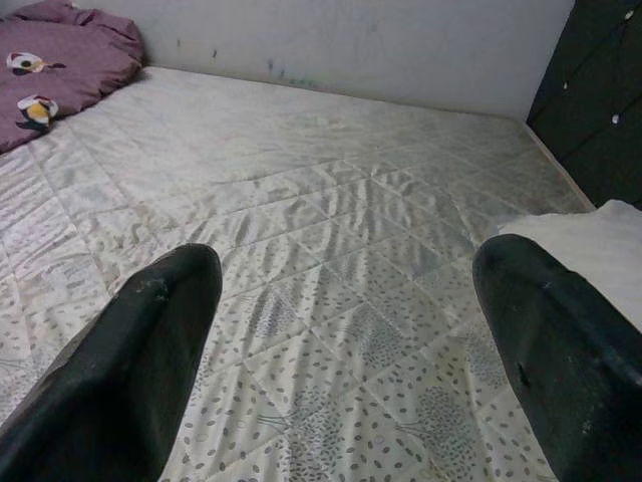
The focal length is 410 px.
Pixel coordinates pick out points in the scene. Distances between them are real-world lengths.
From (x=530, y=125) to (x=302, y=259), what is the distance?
959mm

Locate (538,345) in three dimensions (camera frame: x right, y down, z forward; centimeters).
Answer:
(3.9, 1.9, 7.5)

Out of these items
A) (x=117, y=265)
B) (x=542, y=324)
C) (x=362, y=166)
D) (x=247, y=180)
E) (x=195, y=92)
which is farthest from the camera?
(x=195, y=92)

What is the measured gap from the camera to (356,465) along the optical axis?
15.79 inches

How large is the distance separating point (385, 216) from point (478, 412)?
390 mm

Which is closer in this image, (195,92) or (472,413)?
(472,413)

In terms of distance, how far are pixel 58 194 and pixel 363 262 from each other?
21.35 inches

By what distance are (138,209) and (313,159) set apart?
1.277 ft

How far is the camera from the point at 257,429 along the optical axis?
1.373 feet

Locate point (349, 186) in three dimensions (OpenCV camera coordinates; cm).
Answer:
(5.3, -11.1, 84.2)

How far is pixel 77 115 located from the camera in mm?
971

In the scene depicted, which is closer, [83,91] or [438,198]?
[438,198]

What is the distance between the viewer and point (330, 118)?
112.7 cm

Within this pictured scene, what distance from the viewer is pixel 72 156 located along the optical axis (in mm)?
821

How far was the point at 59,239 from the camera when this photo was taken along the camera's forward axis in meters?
0.618

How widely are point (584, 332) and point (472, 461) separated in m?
0.432

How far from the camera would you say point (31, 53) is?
1.121 meters

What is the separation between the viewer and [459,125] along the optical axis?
119.5 centimetres

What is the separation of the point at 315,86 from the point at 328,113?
22.2 centimetres

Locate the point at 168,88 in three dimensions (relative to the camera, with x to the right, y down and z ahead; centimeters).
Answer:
(-45.0, -43.7, 117.6)

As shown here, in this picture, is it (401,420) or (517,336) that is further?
(401,420)

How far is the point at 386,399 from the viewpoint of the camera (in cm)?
46.4

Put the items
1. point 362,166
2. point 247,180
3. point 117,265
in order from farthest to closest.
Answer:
point 362,166
point 247,180
point 117,265
